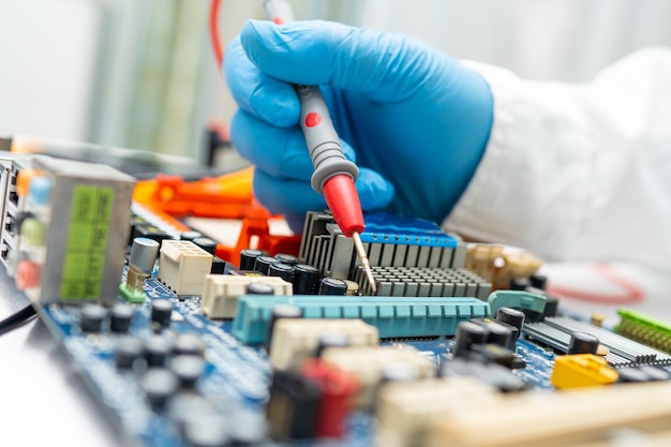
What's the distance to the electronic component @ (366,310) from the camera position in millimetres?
292 mm
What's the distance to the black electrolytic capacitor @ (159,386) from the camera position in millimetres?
233 mm
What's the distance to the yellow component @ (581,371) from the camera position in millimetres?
277 mm
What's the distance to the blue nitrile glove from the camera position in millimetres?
449 mm
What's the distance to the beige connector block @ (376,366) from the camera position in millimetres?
244 mm
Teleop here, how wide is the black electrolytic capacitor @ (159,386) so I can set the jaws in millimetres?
9 mm
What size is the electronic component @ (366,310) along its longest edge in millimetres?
79 mm
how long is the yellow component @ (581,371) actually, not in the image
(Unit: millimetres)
19 mm
